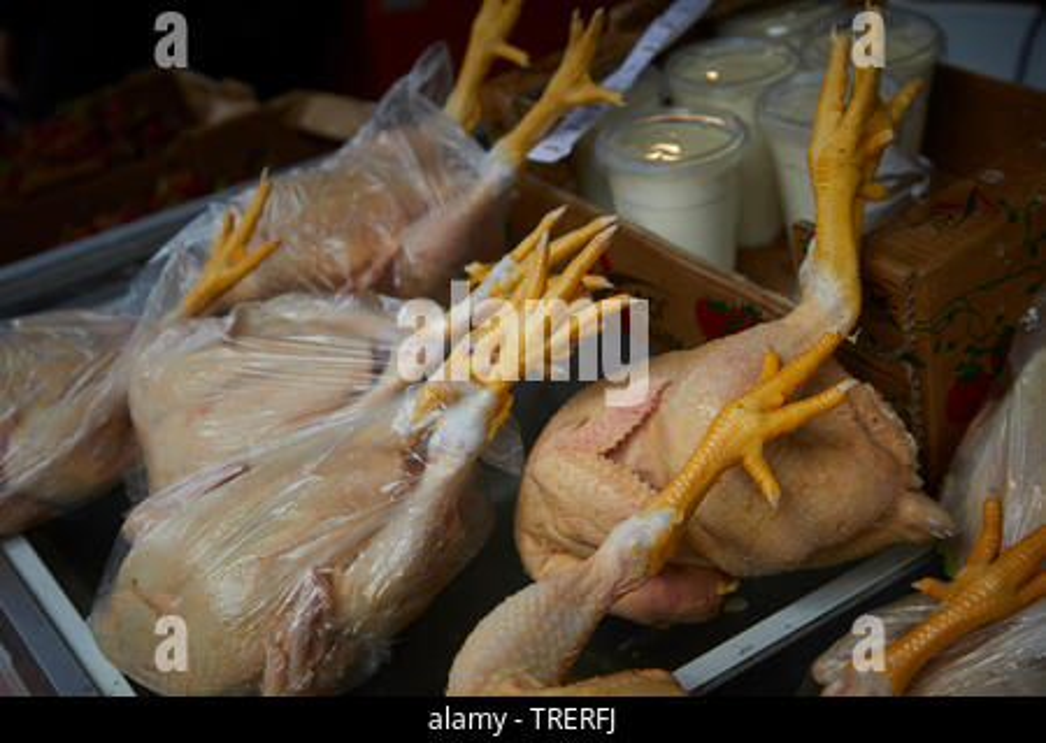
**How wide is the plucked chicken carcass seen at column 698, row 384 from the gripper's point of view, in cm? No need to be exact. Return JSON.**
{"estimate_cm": 18}

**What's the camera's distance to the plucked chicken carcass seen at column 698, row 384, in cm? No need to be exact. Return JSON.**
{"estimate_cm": 75}

